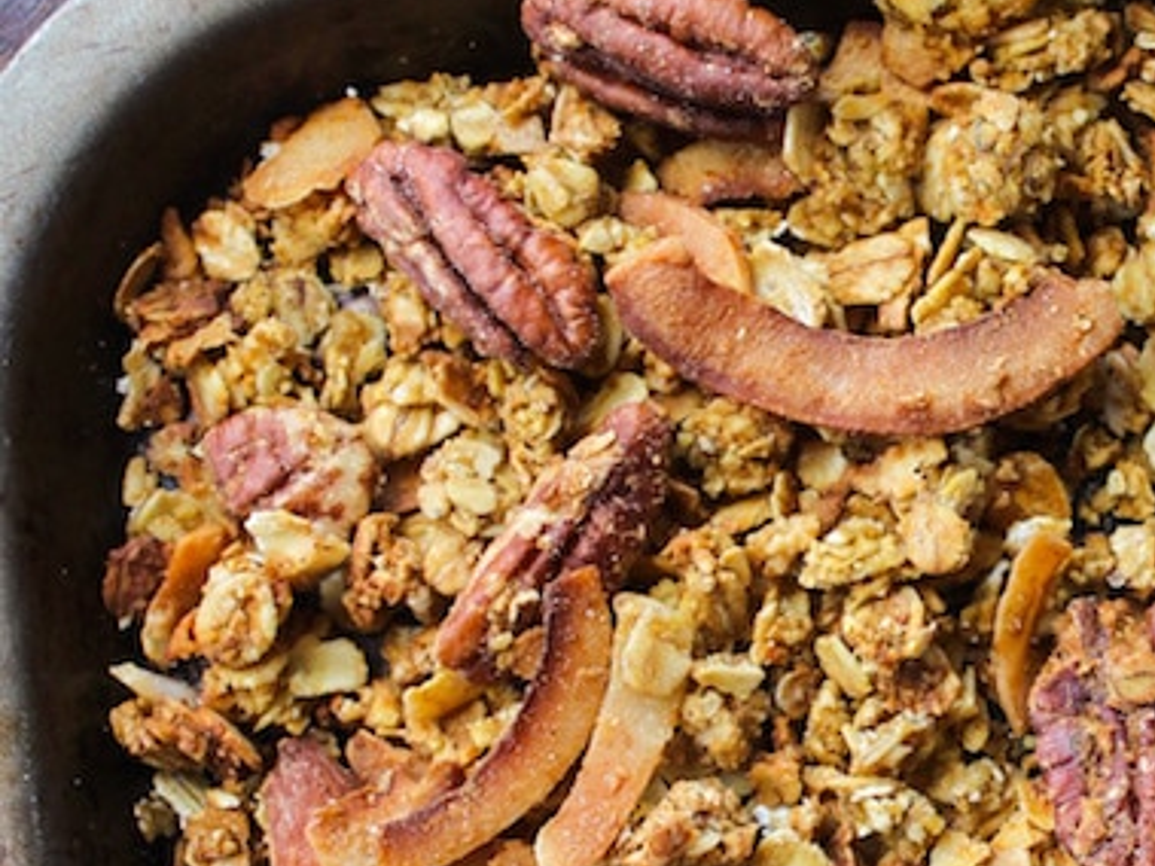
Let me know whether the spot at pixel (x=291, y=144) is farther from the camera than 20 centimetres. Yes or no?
Yes.

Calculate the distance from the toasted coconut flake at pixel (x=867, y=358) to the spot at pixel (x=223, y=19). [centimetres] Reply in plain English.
approx 7.3 centimetres

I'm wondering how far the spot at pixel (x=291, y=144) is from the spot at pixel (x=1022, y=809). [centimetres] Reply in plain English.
About 10.1 centimetres, straight-line.

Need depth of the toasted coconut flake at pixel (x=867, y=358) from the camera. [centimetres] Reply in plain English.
About 43.8 centimetres.

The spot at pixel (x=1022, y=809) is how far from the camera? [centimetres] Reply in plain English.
Close to 44.4 centimetres.

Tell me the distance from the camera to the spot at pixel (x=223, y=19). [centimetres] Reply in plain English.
It's 44.0 centimetres away.

